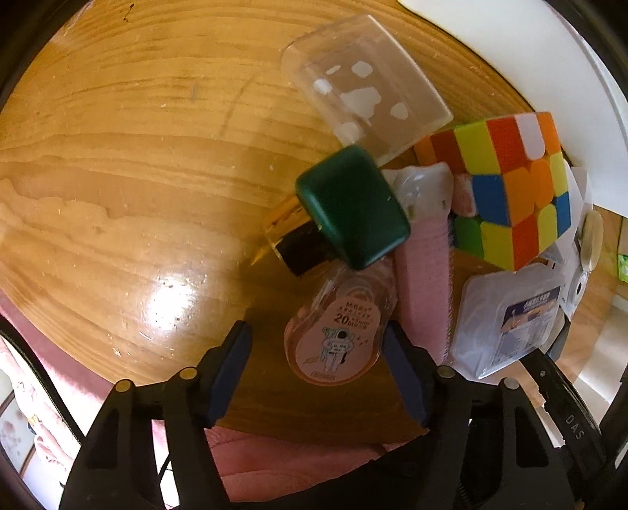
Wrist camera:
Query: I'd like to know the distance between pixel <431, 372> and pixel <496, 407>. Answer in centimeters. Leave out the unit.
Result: 2.9
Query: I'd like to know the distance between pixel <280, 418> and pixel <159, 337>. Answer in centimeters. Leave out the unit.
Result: 7.4
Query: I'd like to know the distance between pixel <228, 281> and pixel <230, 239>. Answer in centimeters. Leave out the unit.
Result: 1.5
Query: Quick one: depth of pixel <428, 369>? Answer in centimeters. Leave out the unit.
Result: 7.2
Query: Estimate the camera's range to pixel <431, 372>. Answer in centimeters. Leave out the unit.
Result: 7.0
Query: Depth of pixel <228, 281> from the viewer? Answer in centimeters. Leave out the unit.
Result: 8.3
